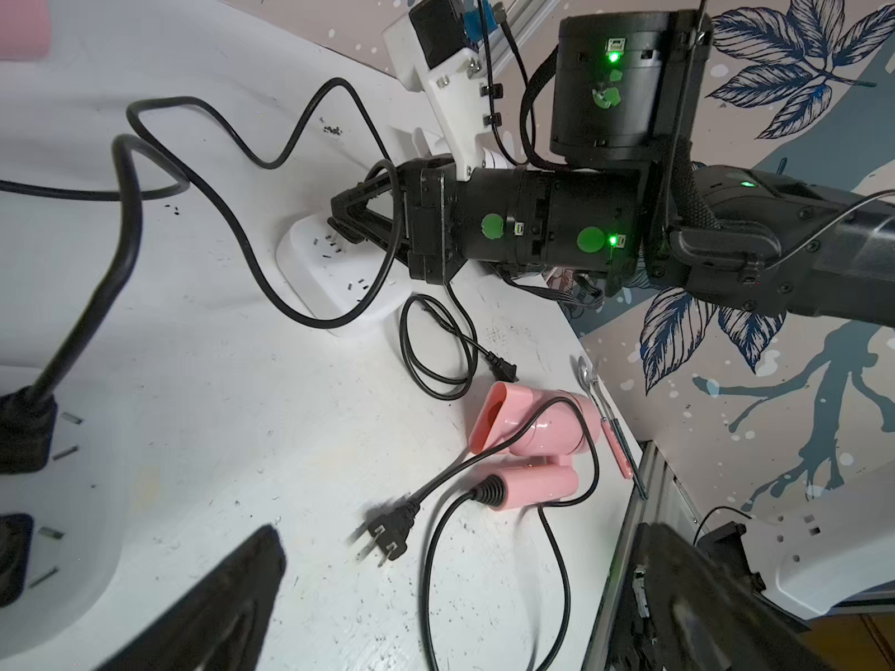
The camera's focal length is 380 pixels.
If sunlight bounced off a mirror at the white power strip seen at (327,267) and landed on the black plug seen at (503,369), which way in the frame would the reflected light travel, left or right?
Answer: Right.
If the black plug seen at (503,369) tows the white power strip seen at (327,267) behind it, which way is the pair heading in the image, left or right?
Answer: Right.
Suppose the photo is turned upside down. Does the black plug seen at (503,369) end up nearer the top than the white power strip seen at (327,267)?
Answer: Yes.
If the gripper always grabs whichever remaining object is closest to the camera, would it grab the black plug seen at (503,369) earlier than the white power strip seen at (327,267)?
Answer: No.
